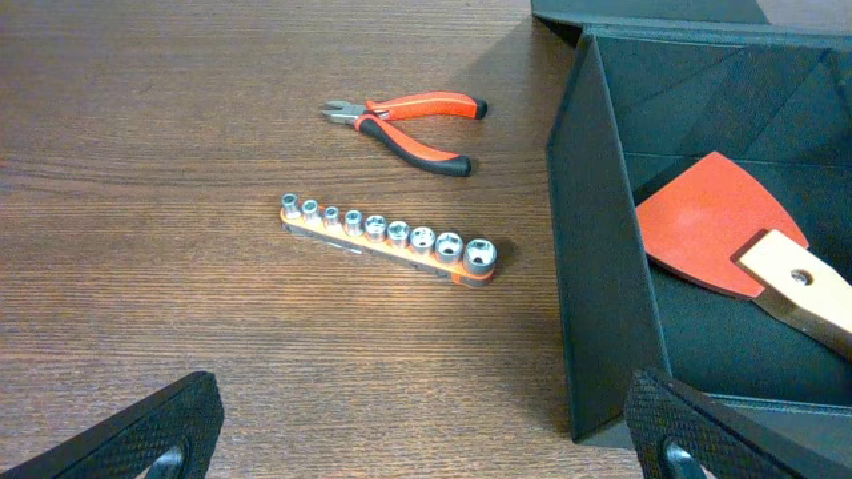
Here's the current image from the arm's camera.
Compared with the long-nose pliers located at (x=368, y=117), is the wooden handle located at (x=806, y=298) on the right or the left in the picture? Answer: Right.
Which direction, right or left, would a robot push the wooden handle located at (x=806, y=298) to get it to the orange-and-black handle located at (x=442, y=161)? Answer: Left.
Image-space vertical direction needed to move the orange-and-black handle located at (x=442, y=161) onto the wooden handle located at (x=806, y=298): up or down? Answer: Down.
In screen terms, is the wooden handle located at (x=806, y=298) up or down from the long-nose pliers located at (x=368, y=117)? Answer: Down.
